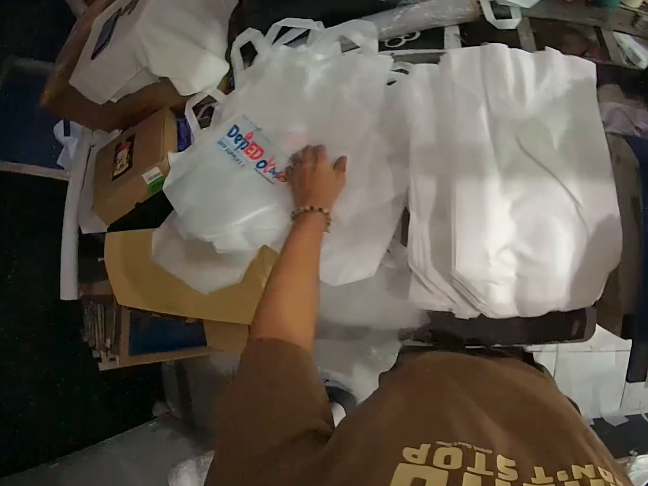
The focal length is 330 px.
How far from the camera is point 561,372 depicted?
1029mm

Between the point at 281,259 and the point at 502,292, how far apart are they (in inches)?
12.80

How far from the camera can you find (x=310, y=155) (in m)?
0.587

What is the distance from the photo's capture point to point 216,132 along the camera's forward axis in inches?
28.90

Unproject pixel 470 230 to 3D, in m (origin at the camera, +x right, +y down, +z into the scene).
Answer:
(0.207, -0.019, 0.437)

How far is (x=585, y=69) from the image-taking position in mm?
375

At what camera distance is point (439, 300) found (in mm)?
503

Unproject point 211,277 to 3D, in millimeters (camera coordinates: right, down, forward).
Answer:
(-208, 60, 576)

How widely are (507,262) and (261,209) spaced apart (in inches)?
16.30

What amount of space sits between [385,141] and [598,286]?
456mm

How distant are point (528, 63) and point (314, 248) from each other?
0.467 m

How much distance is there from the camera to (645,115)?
0.365m

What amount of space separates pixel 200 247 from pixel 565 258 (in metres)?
0.608

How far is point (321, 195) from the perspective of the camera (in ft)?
1.869

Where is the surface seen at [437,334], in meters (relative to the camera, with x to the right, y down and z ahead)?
(0.207, 0.171, 0.573)

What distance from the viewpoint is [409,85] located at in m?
0.538

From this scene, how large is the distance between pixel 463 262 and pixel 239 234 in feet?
1.195

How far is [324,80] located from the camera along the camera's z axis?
62.1cm
